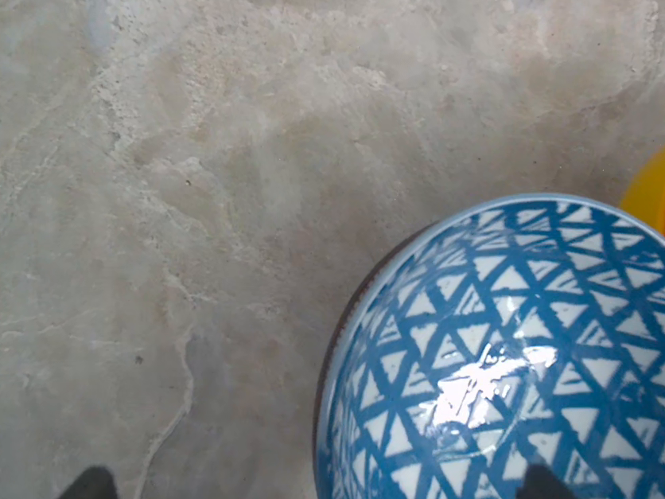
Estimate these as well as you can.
[request] Taking depth into account, what's the distance between the blue bowl at (533, 359) and pixel (414, 185), in centimeters? Roughly is fine.
[reply] Around 8 centimeters.
[request] Which is farther out, the blue bowl at (533, 359) or pixel (495, 73)?
[reply] Pixel (495, 73).
[request] How distant is pixel (497, 209) from pixel (495, 73), in centimeters? Roughly is fine.
[reply] Around 12 centimeters.
[request] Quick one: depth of pixel (194, 380), in centimeters? Roughly is fine.
[reply] Around 20 centimeters.
[request] What is the range offset of pixel (424, 133) behind pixel (497, 209), in centimeters? Roughly is fine.
[reply] Around 9 centimeters.
